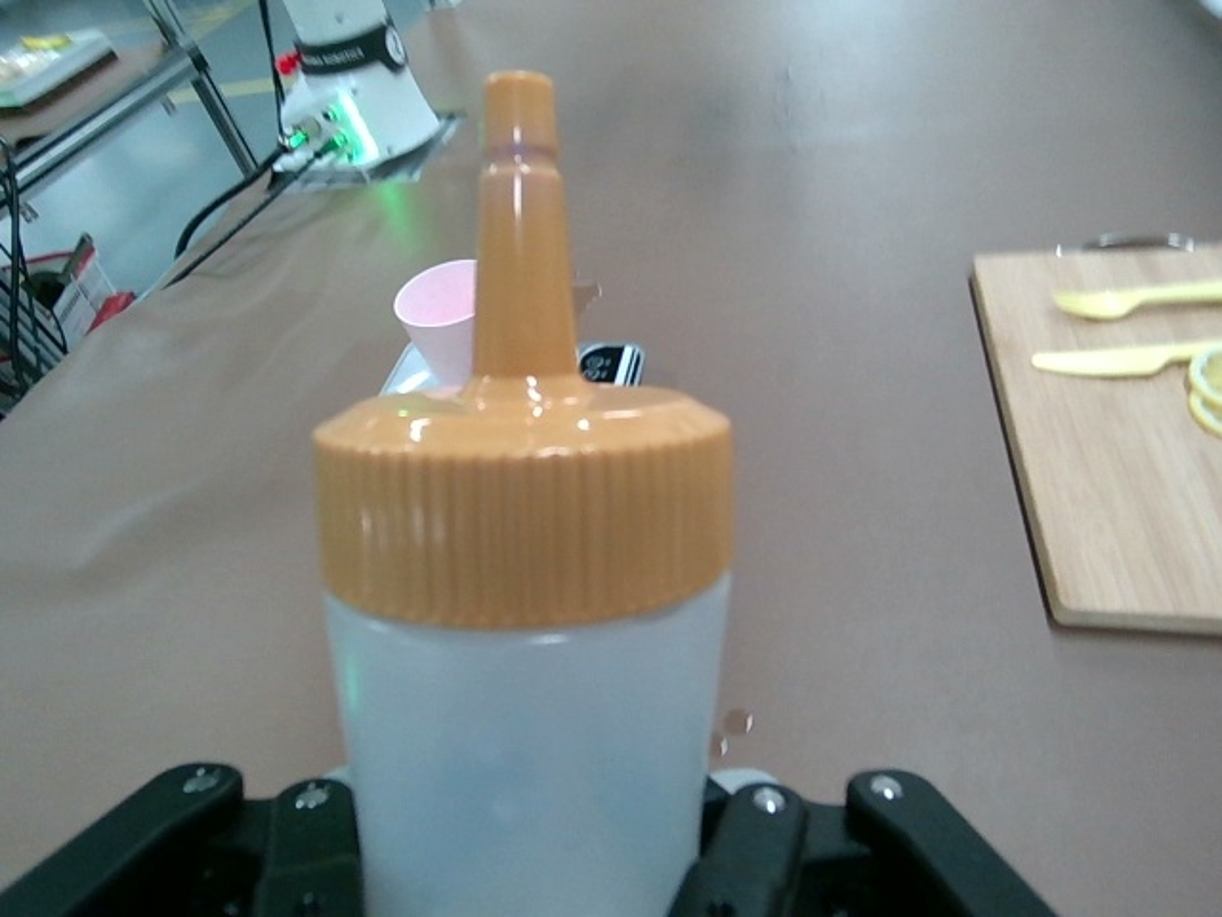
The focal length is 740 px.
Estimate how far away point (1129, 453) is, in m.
0.443
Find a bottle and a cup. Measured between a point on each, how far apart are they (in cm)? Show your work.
Bottle: at (524, 524), depth ≈ 6.9 cm
Cup: at (434, 304), depth ≈ 52.5 cm
Gap across the image ≈ 16.8 cm
Depth gap = 52.5 - 6.9 = 45.6 cm
Distance = √(gap across the image² + depth gap²) = √(16.8² + 45.6²) = 48.6 cm
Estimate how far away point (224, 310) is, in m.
0.779
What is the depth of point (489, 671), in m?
0.072
